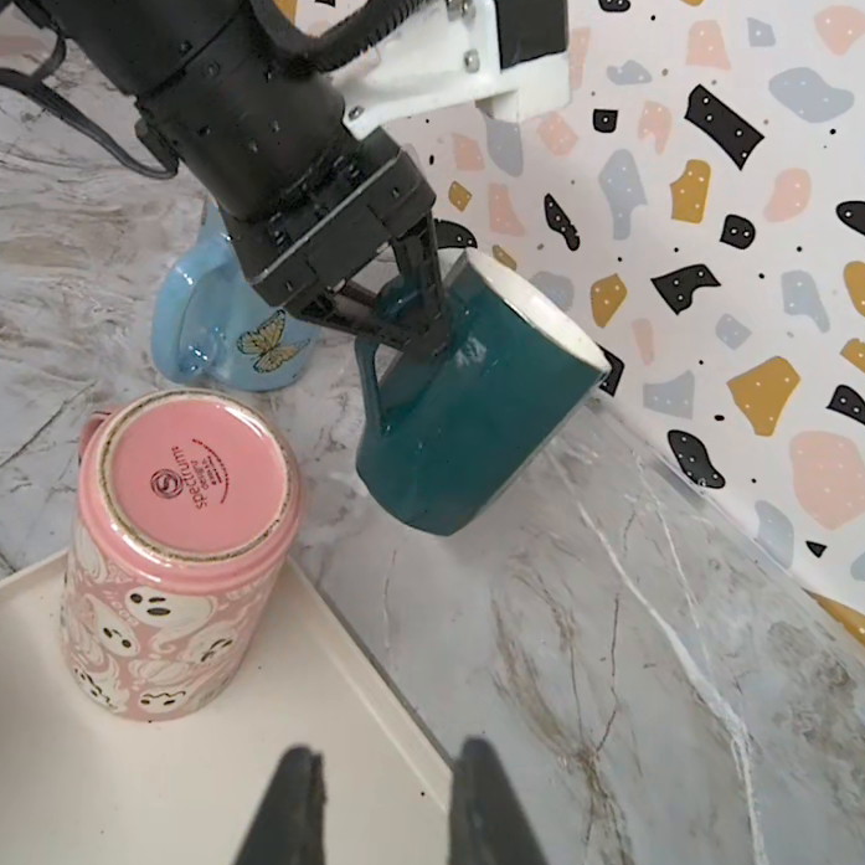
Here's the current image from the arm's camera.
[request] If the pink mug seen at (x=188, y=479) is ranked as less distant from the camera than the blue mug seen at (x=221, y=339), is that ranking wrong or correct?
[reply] correct
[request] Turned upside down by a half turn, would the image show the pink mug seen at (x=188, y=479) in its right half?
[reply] yes
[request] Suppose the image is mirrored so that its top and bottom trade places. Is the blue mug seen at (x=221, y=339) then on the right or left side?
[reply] left
